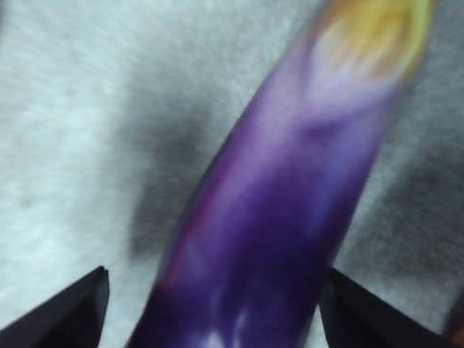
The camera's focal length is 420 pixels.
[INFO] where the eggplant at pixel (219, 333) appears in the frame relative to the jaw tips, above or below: below
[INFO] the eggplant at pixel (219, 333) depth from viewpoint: 9.2 cm
